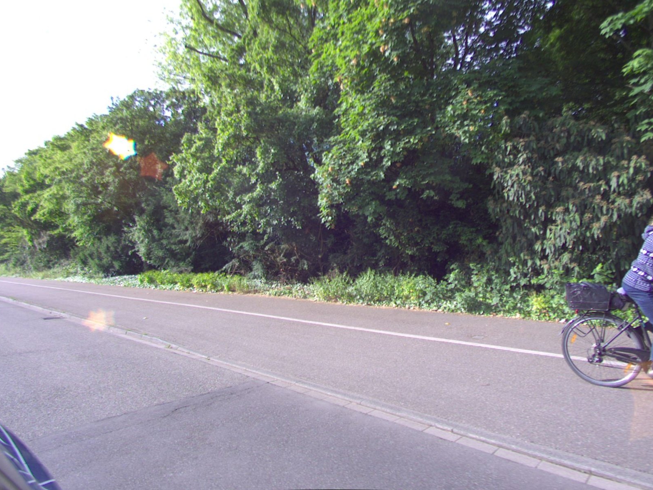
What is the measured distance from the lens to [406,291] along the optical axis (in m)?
9.74

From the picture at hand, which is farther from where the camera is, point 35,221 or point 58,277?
point 35,221

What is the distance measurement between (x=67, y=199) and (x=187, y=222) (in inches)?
487

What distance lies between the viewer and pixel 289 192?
38.7ft

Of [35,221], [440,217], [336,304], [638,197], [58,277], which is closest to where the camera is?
[638,197]

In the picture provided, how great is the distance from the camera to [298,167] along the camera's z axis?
12.7m

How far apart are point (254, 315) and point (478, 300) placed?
542 centimetres

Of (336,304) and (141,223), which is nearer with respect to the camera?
(336,304)

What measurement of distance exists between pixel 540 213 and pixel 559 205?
345 millimetres

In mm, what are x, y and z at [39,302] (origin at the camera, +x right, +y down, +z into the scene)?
(-12400, 2421, 17946)

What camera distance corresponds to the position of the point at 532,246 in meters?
8.16

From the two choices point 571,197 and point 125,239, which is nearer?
point 571,197

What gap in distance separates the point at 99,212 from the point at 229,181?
1329 cm

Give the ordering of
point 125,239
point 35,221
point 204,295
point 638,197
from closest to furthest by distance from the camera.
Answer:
point 638,197
point 204,295
point 125,239
point 35,221

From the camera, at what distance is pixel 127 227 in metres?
24.3

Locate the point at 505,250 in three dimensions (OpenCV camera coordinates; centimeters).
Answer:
(390, 11, 875)

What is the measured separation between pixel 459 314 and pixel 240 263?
10.1 metres

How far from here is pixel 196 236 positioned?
16.1 metres

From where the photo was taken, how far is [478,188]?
10.2 meters

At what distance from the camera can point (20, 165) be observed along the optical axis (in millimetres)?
43415

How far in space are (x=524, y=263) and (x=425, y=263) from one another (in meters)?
2.79

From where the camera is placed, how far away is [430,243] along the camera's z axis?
31.8 feet

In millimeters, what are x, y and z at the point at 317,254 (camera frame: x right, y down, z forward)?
(-300, 311, 13671)
